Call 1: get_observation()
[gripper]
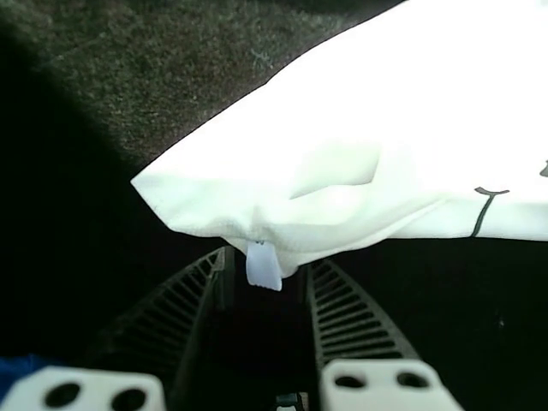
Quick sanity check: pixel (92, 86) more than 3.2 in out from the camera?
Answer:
yes
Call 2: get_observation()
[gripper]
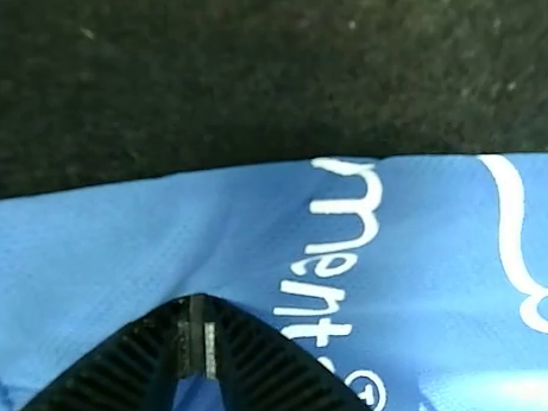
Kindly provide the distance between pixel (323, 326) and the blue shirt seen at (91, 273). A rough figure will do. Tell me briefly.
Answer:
Pixel (323, 326) and the blue shirt seen at (91, 273) sit about 2 in from each other.
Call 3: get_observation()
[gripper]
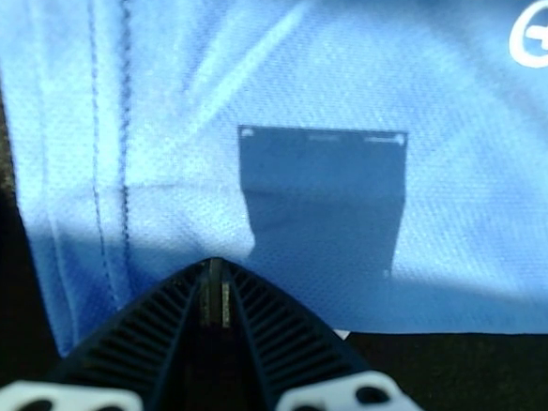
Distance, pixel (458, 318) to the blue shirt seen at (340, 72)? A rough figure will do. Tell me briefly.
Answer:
Pixel (458, 318) and the blue shirt seen at (340, 72) are 3 in apart.
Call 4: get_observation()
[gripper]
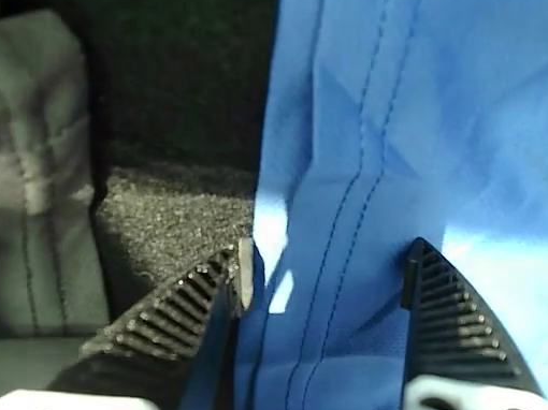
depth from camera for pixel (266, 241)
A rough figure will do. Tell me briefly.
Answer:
The distance between the lens and pixel (266, 241) is 5 in.
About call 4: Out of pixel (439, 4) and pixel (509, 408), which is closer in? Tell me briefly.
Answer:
Of the two, pixel (439, 4) and pixel (509, 408), the one nearest the camera is pixel (509, 408).
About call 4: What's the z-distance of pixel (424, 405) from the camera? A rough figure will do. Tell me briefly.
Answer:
The camera is separated from pixel (424, 405) by 3 in.
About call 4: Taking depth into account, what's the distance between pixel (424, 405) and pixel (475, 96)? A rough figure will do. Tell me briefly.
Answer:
Pixel (475, 96) lies at a distance from pixel (424, 405) of about 3 in.
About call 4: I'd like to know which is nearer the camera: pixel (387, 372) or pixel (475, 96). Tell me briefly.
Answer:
Looking at pixel (387, 372) and pixel (475, 96), the camera sits closer to pixel (475, 96).
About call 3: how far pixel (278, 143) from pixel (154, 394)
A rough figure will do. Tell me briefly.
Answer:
Straight-line distance, pixel (278, 143) to pixel (154, 394): 3 in.
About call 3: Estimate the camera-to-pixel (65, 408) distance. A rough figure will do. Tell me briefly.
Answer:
The distance between the lens and pixel (65, 408) is 3 in.
